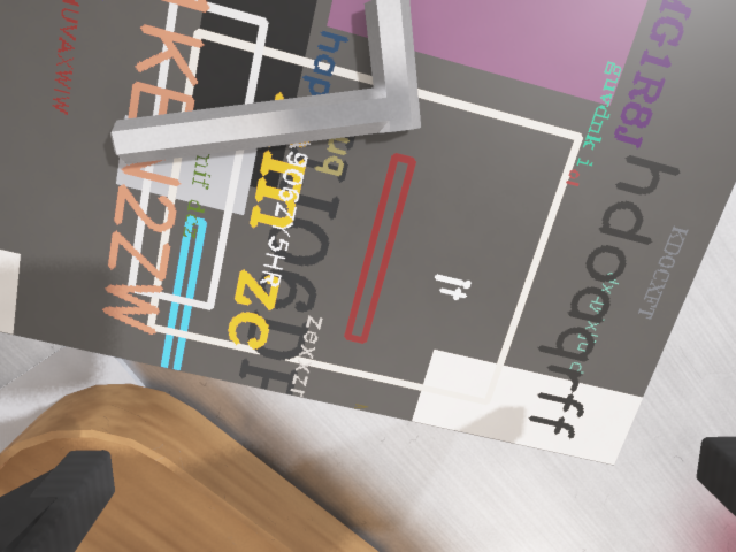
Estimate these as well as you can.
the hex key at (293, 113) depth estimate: 5 inches
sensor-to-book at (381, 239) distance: 5 inches
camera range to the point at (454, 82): 5 inches
